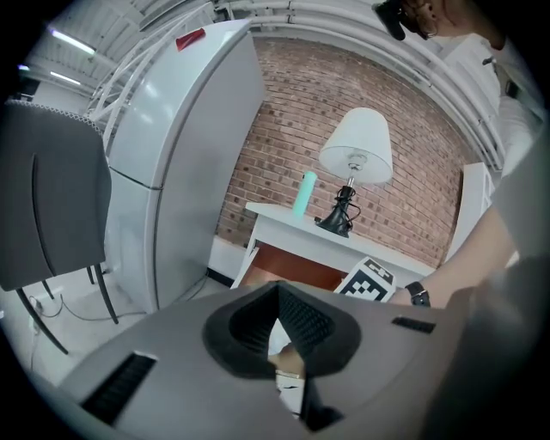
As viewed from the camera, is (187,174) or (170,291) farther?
(170,291)

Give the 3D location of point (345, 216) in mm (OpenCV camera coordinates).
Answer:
(194, -10, 336)

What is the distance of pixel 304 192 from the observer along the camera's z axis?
63.3 cm

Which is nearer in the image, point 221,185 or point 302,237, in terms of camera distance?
point 302,237

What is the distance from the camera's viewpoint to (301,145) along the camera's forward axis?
31.81 inches

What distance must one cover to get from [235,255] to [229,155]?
0.681 metres

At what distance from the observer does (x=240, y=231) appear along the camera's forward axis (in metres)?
0.923

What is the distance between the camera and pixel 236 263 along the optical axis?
0.925 meters

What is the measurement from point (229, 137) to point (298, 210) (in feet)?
1.783

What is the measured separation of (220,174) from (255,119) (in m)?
0.536

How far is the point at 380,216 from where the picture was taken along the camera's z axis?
797mm

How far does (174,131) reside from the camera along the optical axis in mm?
303

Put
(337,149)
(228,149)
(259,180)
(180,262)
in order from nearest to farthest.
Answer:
(337,149) < (180,262) < (228,149) < (259,180)

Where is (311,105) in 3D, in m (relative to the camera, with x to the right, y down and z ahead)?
(0.261, -0.846, 0.756)

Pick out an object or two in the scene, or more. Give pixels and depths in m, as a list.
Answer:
- grey fridge (171, 171): 0.368 m
- teal bottle (303, 193): 0.634 m

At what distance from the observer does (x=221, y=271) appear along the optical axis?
945 mm

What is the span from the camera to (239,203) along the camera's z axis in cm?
90.0

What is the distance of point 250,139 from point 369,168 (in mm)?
821
